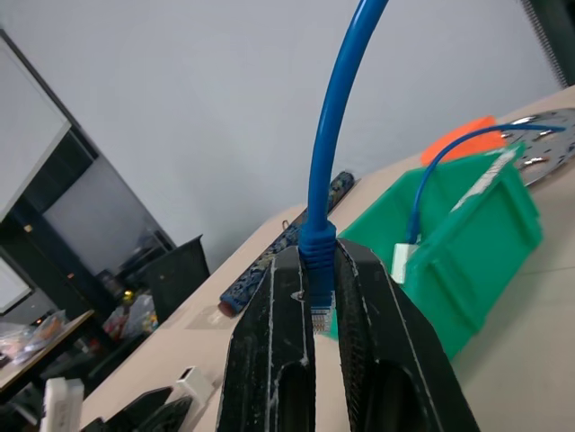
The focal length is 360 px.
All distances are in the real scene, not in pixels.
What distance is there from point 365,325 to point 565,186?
330mm

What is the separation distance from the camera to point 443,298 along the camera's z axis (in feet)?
0.71

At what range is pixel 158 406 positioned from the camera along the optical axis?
0.38m

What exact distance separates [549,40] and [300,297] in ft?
2.29

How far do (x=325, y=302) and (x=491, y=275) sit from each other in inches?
7.73

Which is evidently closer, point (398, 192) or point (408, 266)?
point (408, 266)

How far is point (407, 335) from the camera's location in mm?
61

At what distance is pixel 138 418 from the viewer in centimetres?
36.1

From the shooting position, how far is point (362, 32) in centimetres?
7.1

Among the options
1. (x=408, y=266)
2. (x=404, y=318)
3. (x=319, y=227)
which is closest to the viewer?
(x=404, y=318)

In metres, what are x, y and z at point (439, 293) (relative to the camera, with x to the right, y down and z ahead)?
(0.096, 0.048, 0.215)

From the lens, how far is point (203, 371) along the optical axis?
43.4 cm

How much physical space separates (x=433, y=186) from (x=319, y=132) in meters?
0.28

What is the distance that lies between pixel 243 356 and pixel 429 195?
1.022 ft

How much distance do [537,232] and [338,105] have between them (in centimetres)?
25.6

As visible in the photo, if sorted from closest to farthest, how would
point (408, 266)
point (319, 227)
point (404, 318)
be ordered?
point (404, 318)
point (319, 227)
point (408, 266)

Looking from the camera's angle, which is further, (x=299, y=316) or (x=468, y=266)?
(x=468, y=266)

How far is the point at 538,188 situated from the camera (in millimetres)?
321

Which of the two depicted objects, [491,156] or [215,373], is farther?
[215,373]

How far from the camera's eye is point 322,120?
7.8cm

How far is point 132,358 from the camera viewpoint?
2.194 feet

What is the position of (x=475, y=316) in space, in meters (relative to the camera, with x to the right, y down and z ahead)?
(0.124, 0.065, 0.227)

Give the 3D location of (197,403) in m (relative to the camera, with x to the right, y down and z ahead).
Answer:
(-0.091, 0.198, 0.372)
